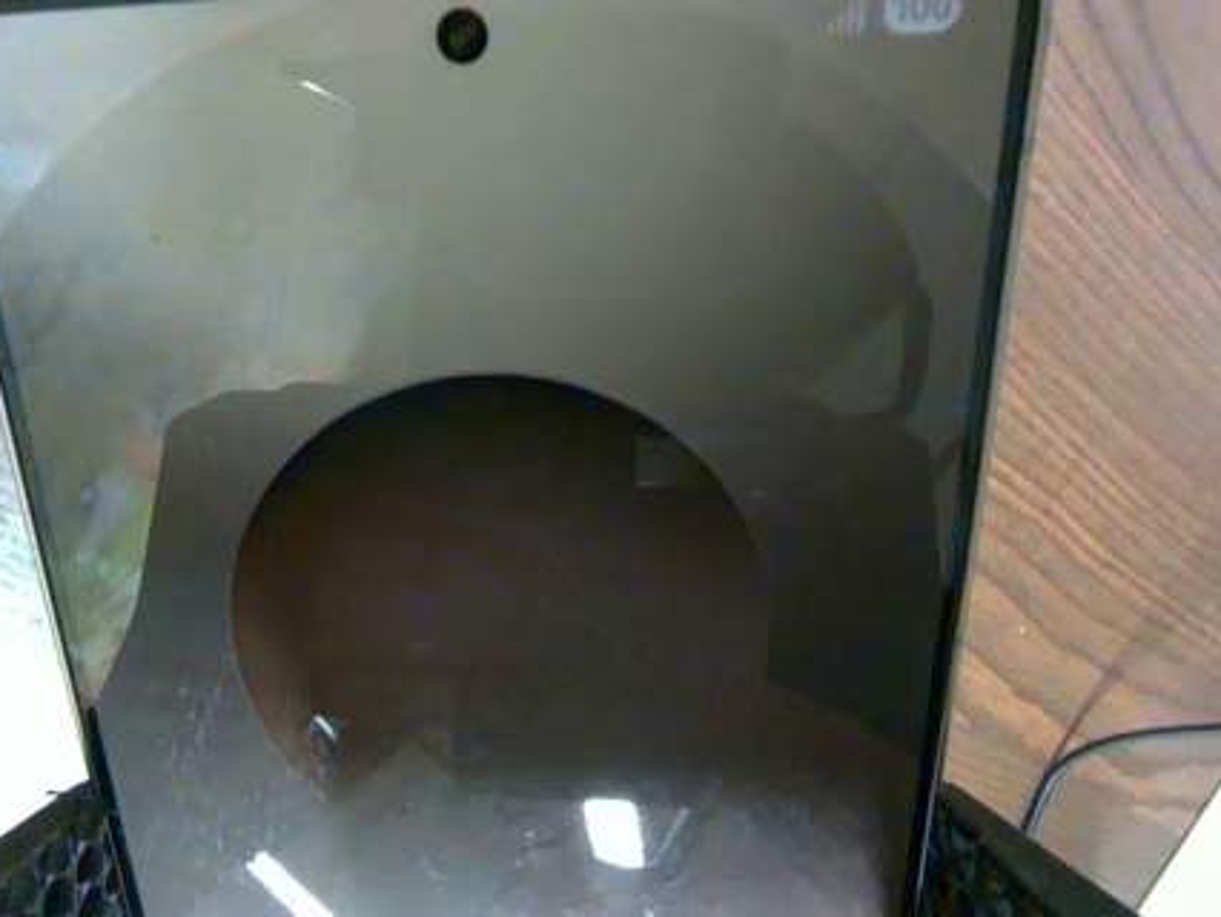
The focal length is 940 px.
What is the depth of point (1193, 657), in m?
0.409
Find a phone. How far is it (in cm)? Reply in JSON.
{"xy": [488, 290], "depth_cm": 7.1}
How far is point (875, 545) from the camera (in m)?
0.078
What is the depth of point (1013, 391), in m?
0.314
